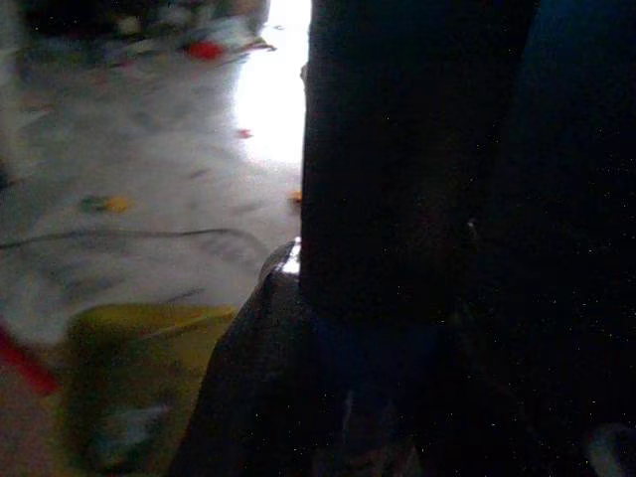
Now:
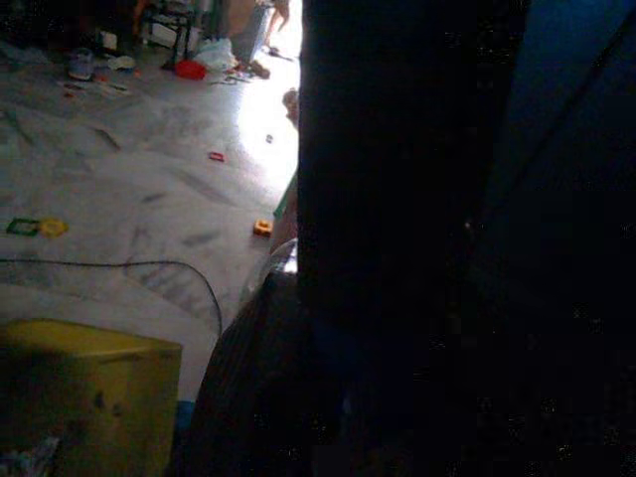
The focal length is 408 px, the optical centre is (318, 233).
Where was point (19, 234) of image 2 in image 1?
[90, 210]
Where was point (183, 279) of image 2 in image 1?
[238, 244]
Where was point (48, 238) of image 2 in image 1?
[115, 213]
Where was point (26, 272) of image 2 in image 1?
[105, 243]
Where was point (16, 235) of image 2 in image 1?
[88, 211]
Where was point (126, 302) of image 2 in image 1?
[194, 265]
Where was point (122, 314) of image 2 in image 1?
[193, 275]
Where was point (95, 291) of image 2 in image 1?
[166, 257]
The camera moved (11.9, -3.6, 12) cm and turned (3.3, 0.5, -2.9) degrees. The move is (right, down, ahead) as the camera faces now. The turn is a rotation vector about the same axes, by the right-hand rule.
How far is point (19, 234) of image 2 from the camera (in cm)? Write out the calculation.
Same point in image 1: (90, 210)
Lens distortion: small
With the camera's turn undone = (90, 210) rotated by (-3.3, -0.5, 2.9) degrees = (87, 222)
Parallax in x = 87 - 19 = 68 px
Pixels from centre = 87 - 318 = -231 px
Depth = (focal length * move right - pixels from centre * move ahead) / parallax = (408 * 11.9 - (-231) * 12) / 68 = (4855.2 - (-2772)) / 68 = 7627.2 / 68 = 112.2 cm
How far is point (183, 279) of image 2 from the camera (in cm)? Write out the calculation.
Same point in image 1: (238, 244)
Lens distortion: small
With the camera's turn undone = (238, 244) rotated by (-3.3, -0.5, 2.9) degrees = (233, 263)
Parallax in x = 233 - 183 = 50 px
Pixels from centre = 233 - 318 = -85 px
Depth = (focal length * move right - pixels from centre * move ahead) / parallax = (408 * 11.9 - (-85) * 12) / 50 = (4855.2 - (-1020)) / 50 = 5875.2 / 50 = 117.5 cm
